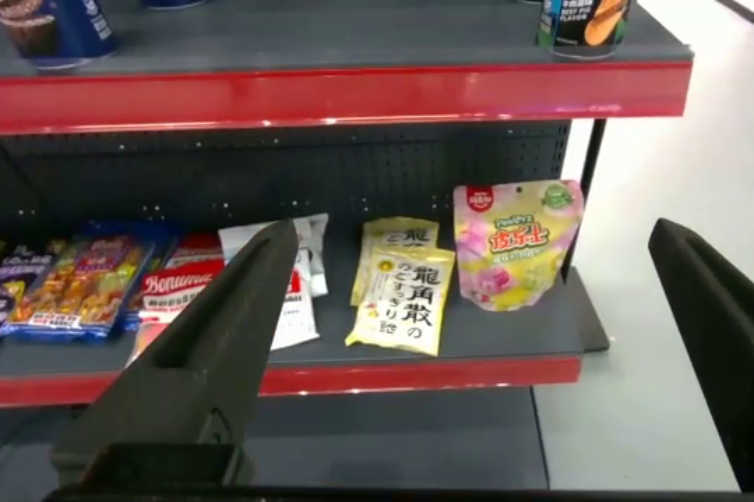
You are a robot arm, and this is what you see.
(1) If I'm looking into the lens and want the yellow packet seen at (404, 301) moved next to the pink-green pouch, do I move it to my right or left?
A. left
B. right
Solution: A
(2) Sweeping the gripper from the image's left edge toward its right edge, which object does it meet first, the pink-green pouch or the yellow packet seen at (404, 301)?
A. the yellow packet
B. the pink-green pouch
Solution: A
